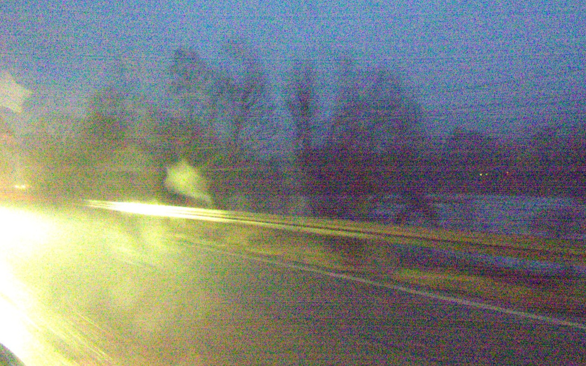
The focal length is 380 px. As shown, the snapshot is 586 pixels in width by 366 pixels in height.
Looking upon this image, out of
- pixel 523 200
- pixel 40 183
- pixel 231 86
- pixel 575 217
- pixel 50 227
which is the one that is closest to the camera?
pixel 231 86

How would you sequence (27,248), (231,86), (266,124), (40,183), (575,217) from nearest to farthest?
(231,86)
(27,248)
(575,217)
(266,124)
(40,183)

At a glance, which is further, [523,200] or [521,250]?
[521,250]

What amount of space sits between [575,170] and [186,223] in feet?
103

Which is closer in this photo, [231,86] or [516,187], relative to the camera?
[231,86]

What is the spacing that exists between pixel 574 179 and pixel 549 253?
19.4 meters

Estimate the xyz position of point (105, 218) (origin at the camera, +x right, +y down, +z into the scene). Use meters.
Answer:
(-7.22, 1.34, 15.31)

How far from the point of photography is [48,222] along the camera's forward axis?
1524 cm

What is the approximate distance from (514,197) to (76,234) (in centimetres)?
1944

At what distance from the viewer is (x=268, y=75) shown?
2399 mm

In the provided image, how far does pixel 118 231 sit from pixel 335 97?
34.0m

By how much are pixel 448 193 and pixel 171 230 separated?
27.0 m

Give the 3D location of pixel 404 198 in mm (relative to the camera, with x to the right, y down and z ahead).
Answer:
(11835, 1587, 39858)

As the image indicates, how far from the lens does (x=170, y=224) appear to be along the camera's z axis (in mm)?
13548

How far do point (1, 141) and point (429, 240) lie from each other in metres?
85.6

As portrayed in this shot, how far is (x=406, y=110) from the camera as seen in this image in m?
28.5

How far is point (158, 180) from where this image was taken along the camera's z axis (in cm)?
6230

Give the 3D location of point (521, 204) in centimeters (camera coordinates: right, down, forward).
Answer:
(1217, 111, 1973)

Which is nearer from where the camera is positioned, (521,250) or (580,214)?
(580,214)

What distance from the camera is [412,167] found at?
1294 inches

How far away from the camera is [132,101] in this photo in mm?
80605

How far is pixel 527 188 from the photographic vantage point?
18.5 metres

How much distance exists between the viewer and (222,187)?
4574 cm
